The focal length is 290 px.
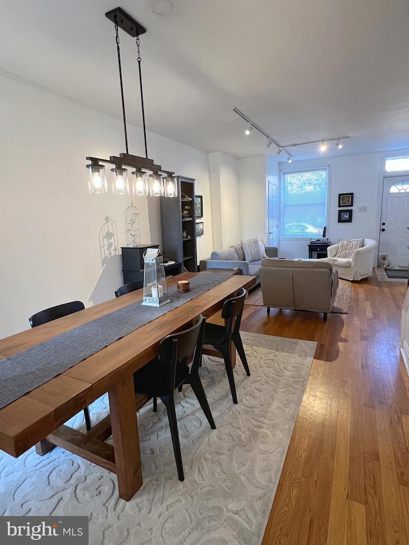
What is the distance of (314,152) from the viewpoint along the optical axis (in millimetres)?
6523

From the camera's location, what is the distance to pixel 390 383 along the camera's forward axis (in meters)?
2.44

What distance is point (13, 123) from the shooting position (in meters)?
2.68

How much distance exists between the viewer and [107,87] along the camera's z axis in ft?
9.52

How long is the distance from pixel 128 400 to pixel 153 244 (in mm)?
3230

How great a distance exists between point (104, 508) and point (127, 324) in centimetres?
92

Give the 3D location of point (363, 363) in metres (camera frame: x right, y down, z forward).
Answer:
(1.51, 0.87, 2.76)

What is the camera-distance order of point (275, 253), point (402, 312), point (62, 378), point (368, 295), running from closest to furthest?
point (62, 378)
point (402, 312)
point (368, 295)
point (275, 253)

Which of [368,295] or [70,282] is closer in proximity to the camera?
[70,282]

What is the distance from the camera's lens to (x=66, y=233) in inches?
126

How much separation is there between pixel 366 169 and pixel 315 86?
4733mm

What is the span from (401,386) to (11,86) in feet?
14.0

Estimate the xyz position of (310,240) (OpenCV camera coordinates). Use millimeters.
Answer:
(2826, -849, 7703)

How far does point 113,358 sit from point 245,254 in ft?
16.4

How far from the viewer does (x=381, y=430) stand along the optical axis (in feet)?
6.32

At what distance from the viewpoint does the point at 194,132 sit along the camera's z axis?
14.9ft

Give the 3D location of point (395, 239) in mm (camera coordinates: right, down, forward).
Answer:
(4561, -794, 6934)

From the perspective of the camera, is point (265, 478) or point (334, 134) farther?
point (334, 134)

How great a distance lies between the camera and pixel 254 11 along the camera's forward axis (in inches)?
74.5

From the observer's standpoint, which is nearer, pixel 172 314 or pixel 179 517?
pixel 179 517

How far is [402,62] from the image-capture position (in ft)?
8.62

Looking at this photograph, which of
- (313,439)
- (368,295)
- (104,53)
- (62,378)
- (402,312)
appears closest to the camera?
(62,378)

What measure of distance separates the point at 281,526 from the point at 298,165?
771 centimetres
